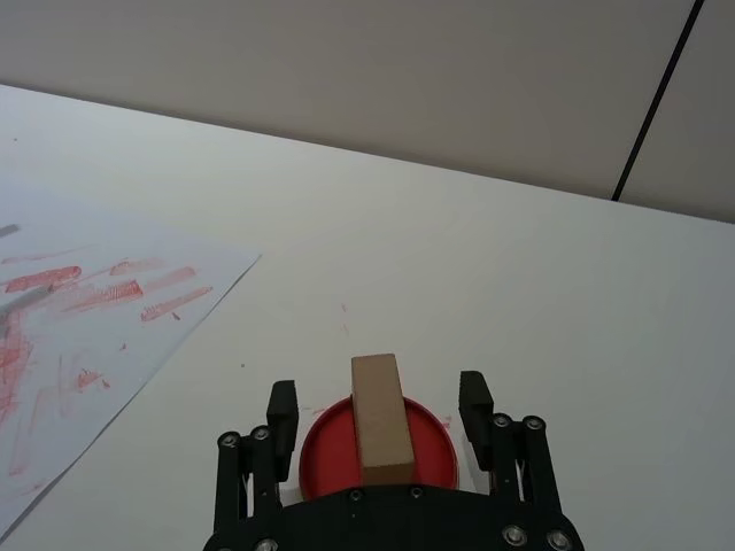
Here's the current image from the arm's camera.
[INFO] measured depth of the spot at x=191, y=358 (inches): 9.5
[INFO] farther one between the spot at x=543, y=340 and the spot at x=86, y=418: spot at x=543, y=340
[INFO] the spot at x=575, y=29 camera distance (inches): 10.8
